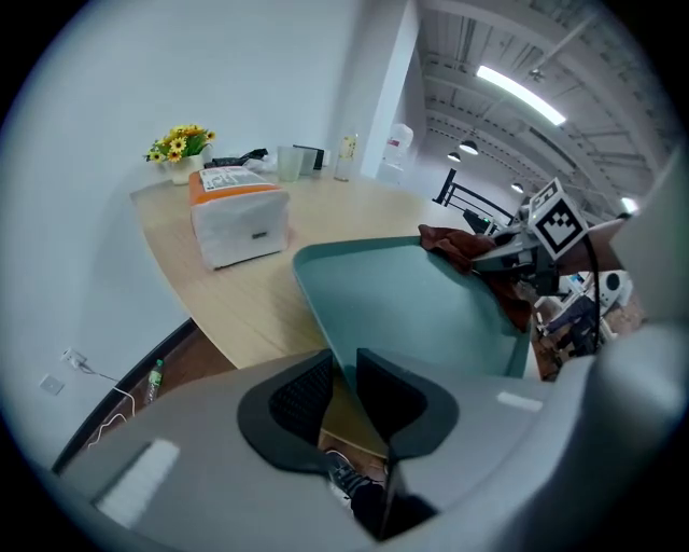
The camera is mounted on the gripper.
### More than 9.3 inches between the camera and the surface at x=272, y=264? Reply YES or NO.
NO

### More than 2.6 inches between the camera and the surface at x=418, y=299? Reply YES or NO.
YES

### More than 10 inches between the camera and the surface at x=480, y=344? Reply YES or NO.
NO

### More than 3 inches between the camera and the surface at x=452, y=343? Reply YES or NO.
YES

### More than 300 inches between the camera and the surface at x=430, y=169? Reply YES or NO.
NO

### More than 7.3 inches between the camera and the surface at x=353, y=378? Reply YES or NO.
NO

